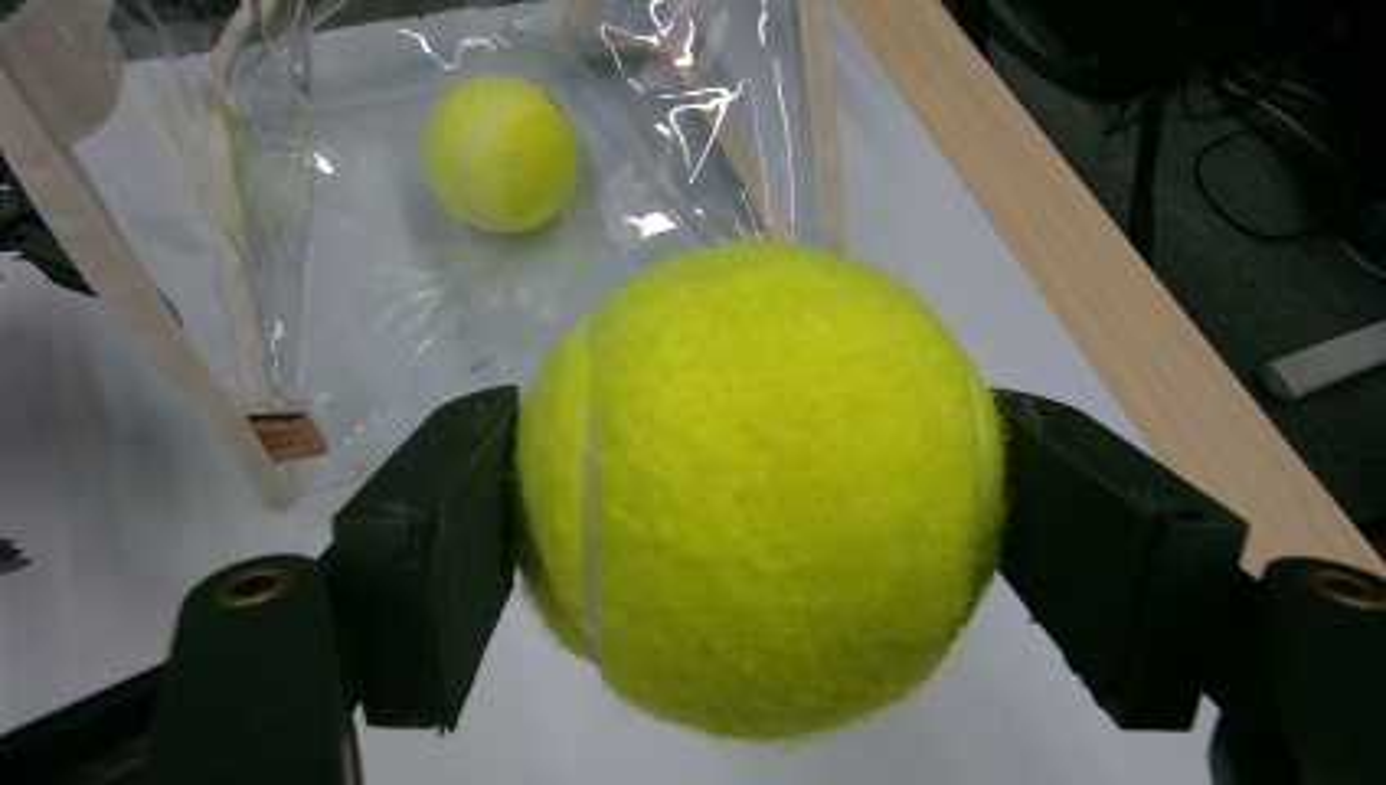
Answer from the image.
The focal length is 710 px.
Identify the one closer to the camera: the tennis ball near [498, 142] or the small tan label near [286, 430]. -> The small tan label, by the look of it.
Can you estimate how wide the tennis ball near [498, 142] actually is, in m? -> About 0.063 meters.
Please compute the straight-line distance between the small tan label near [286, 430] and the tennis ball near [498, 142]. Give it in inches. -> Around 5.4 inches.
